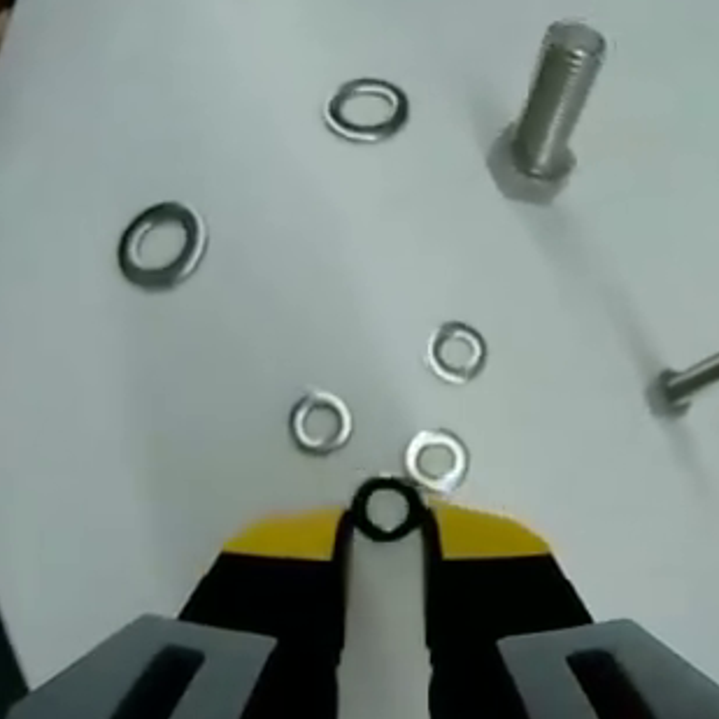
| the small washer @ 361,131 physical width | 3.4 cm. |
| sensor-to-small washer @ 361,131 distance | 19.1 cm. |
